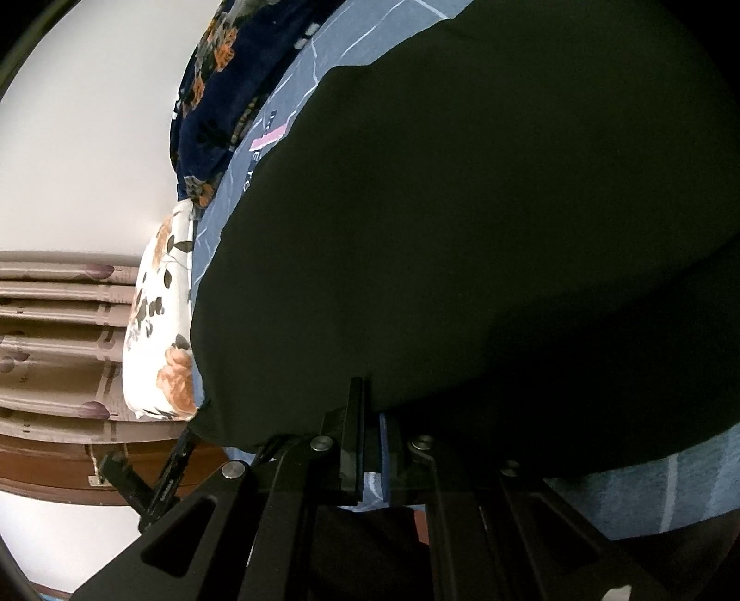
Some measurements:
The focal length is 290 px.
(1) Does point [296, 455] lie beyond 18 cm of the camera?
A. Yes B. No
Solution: B. No
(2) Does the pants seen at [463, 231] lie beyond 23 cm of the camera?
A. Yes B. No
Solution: B. No
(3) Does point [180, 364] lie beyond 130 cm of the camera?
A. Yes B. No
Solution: B. No
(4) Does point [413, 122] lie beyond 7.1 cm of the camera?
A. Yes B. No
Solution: A. Yes
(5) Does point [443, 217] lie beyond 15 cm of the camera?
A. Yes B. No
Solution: B. No
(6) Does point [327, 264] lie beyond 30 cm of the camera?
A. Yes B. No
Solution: B. No
